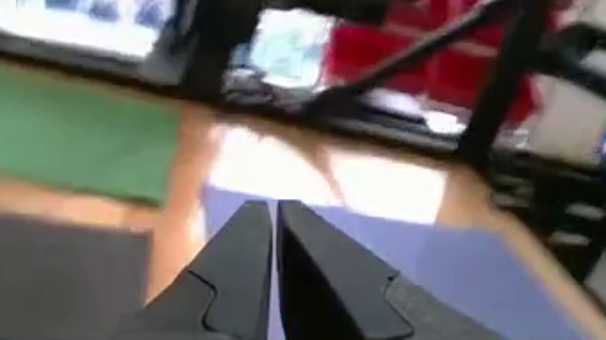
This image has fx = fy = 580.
Operator: In this picture, how far from the camera is point (246, 109), in centimeters? No need to be exact. Leave out the unit.
Robot: 71
Operator: depth of point (360, 155)
Use centimeters. No need to be exact. Leave out the unit.
Robot: 69
Operator: Say the depth of point (171, 182). Use centimeters. No need to be exact. Leave out the unit.
Robot: 50
